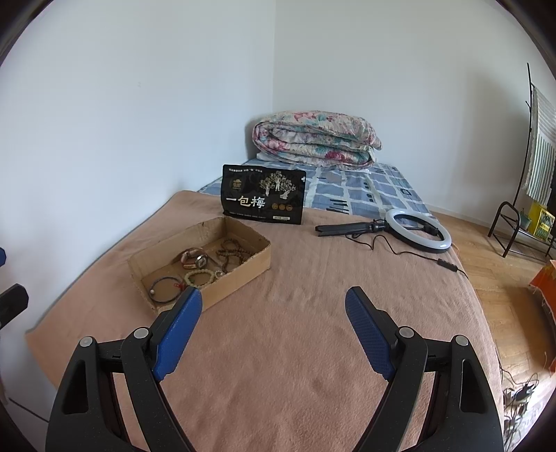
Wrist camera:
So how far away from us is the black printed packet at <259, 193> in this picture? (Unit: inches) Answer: Roughly 22.8 in from the viewpoint.
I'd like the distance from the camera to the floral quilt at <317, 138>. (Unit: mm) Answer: It's roughly 1104 mm from the lens.
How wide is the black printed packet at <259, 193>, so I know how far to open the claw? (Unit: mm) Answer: I'd put it at 148 mm.
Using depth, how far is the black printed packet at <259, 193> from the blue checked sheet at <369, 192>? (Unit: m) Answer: I'd say 0.570 m.
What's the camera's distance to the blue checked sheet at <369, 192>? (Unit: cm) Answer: Looks like 88.9 cm.
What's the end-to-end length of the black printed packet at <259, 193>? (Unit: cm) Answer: I'd guess 23.2 cm.
